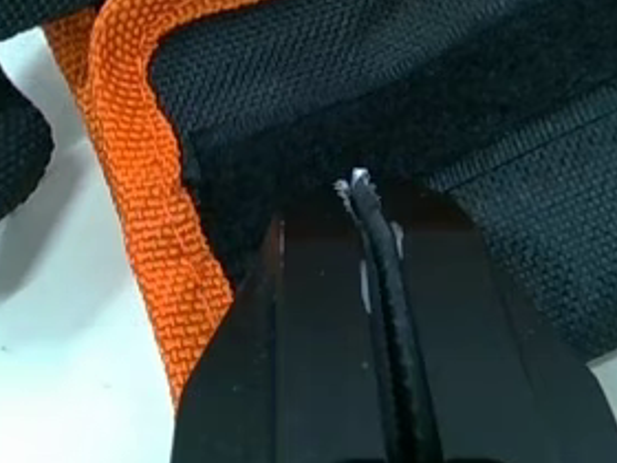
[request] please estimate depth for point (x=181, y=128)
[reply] 0.102 meters
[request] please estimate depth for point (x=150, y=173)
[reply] 0.101 meters
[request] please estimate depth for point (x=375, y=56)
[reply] 0.103 meters
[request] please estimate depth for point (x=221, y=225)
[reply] 0.102 meters
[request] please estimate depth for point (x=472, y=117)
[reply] 0.105 meters
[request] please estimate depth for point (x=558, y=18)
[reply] 0.103 meters
